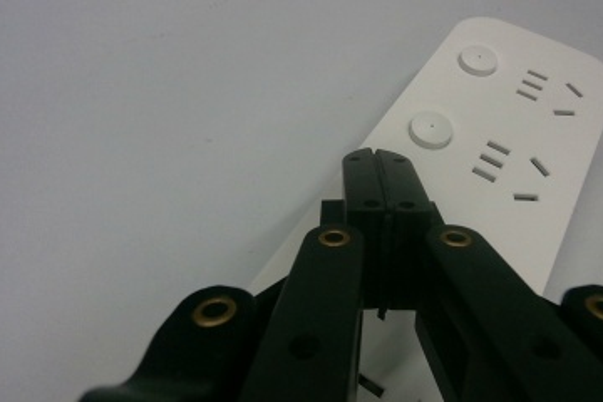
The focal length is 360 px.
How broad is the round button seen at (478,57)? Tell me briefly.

My estimate is 0.6 in.

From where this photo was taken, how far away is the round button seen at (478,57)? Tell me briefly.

5.5 in, roughly.

